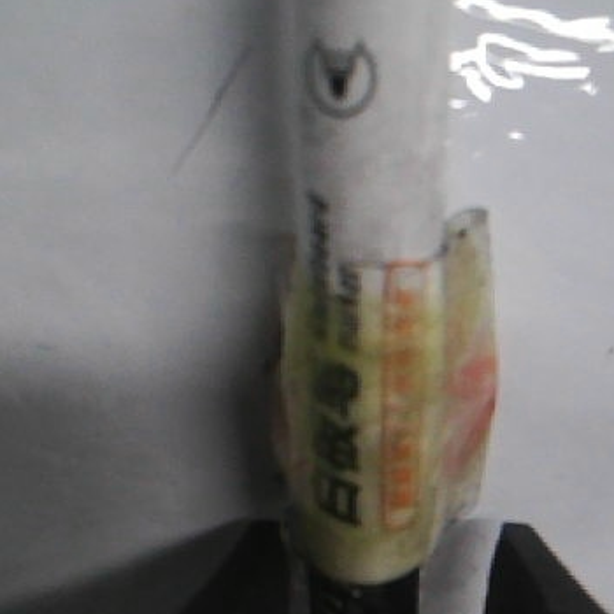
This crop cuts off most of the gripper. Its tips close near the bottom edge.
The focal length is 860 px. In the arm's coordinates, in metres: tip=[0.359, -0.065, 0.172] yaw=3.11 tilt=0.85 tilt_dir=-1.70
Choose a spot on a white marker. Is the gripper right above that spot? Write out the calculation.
White marker: pixel (364, 392)
Where the gripper would land: (389, 584)
Gap right in the image ≈ -0.008 m
Gap up in the image ≈ 0.012 m
Image right, in the arm's axes = (cos(yaw), sin(yaw)) = (cos(3.11), sin(3.11)) = (-1.000, 0.032)
Image up, in the arm's axes = (-sin(yaw), cos(yaw)) = (-0.032, -1.000)
Move = gap right * image right + gap up * image up = -0.008 * (-1.000, 0.032) + 0.012 * (-0.032, -1.000) = (0.008, -0.012) m
Goal = tip + move = (0.359, -0.065) + (0.008, -0.012) = (0.367, -0.077) m
Length of the move = sqrt(0.008^2 + (-0.012)^2) = 0.014 m
Lined up (within 0.02 m)? 0.014 < 0.02, so yes
